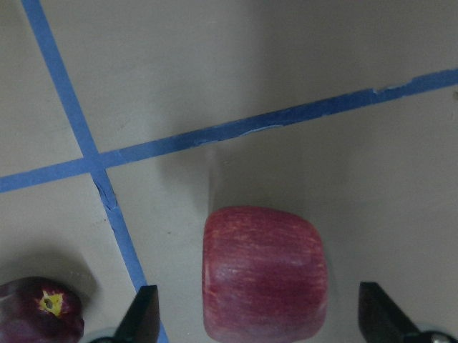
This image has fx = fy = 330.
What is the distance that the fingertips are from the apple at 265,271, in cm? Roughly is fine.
Approximately 1 cm.
